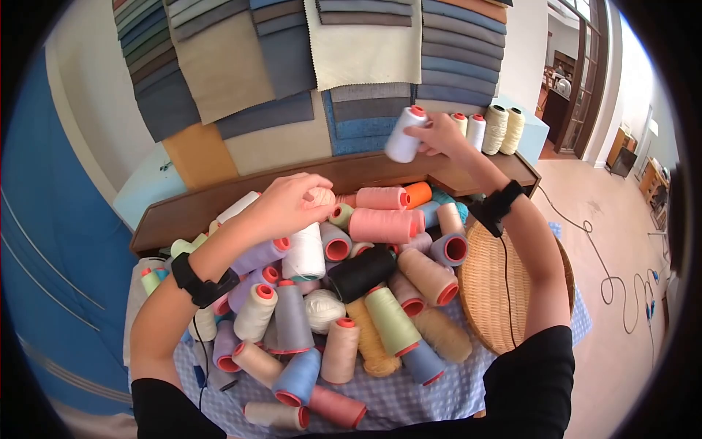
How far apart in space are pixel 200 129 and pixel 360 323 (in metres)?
0.533

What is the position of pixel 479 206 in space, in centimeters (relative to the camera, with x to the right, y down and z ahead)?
(21.1, -1.9, 29.7)

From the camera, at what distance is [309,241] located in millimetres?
337

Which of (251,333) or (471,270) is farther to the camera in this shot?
(471,270)

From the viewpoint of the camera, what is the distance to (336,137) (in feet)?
1.688

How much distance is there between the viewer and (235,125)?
0.455 m

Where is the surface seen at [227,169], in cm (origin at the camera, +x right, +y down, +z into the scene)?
(-30.6, -13.2, 53.5)

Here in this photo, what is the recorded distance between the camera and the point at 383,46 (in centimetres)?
32.7

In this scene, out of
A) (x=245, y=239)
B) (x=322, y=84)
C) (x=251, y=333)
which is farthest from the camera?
(x=322, y=84)

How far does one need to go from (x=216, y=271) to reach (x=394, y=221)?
260 millimetres

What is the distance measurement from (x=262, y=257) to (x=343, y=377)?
0.740 ft

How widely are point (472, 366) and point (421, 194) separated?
36.6cm

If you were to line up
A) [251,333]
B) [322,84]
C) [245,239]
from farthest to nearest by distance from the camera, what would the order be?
[322,84] → [251,333] → [245,239]

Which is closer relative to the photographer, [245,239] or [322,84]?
[245,239]

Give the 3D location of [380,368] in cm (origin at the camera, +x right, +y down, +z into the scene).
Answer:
(5.7, 22.0, 27.6)

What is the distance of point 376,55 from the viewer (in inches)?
13.47

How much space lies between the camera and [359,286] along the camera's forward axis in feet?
1.056

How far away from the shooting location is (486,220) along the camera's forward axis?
291 millimetres

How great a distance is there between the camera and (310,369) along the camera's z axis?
278mm

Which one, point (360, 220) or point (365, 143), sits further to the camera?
point (365, 143)

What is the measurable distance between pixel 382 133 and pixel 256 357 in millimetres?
526

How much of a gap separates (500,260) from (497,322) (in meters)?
0.147

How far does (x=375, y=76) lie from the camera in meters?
0.377
